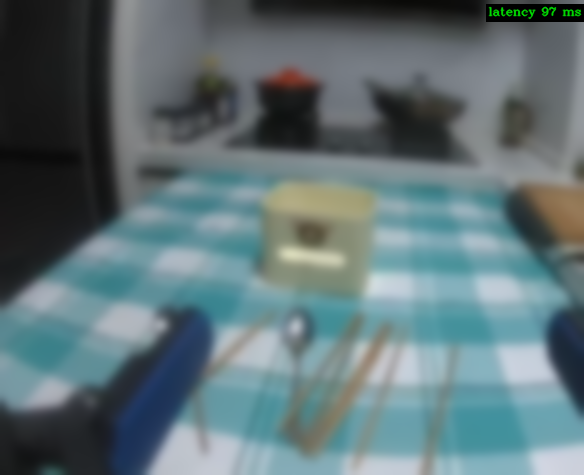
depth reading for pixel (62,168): 1143 mm
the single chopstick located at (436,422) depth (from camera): 360 mm
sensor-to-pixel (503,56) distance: 1282 mm
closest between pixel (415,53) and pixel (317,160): pixel (317,160)
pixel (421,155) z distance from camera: 1100 mm
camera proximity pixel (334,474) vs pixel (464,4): pixel (334,474)
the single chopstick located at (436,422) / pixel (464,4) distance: 1347 mm
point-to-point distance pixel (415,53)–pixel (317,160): 700 mm
